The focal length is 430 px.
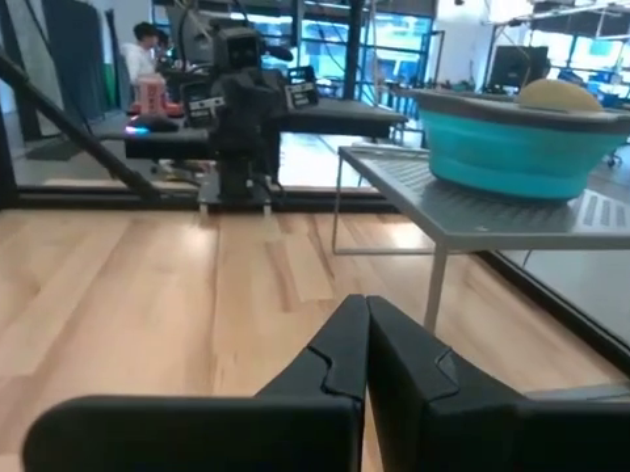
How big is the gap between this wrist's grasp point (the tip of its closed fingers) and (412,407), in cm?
4.6

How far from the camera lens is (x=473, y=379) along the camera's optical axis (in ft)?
0.207

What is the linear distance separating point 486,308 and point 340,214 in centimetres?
35.2

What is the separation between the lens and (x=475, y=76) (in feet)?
14.774

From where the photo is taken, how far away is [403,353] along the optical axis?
0.072 meters

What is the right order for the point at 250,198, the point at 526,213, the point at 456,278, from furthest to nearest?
the point at 250,198, the point at 456,278, the point at 526,213

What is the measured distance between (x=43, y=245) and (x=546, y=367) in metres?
0.618

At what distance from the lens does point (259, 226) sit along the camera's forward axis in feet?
2.294

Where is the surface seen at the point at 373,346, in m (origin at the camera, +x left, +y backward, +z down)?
(-0.012, -0.084, 0.022)

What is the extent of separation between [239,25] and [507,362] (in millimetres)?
545

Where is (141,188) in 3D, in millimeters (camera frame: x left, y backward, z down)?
(291, -724, -80)

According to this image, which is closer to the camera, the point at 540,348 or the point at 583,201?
the point at 583,201

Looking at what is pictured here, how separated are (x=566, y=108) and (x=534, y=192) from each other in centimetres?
7.1

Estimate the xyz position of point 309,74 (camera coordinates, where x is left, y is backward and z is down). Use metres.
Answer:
(0.008, -0.615, -0.233)

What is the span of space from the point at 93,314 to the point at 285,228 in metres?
0.326

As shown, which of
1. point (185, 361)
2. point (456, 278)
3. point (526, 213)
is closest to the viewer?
point (526, 213)

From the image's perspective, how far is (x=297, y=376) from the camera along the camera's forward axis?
0.212ft

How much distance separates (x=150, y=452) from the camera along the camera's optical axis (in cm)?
3.5

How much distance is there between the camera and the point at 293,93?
0.608 m

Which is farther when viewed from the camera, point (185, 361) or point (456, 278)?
point (456, 278)

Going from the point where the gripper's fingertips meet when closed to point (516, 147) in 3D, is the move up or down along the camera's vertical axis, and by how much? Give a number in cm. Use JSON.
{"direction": "up", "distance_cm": 8.6}

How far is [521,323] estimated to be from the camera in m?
0.475

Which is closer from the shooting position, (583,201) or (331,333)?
(331,333)

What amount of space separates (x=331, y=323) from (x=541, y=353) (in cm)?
41.9

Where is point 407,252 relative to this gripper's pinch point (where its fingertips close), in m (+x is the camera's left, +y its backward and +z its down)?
(-0.126, -0.534, 0.006)

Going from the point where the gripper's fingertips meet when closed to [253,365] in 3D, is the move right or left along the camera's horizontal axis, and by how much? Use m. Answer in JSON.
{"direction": "left", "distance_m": 0.068}

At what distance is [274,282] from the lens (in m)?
0.525
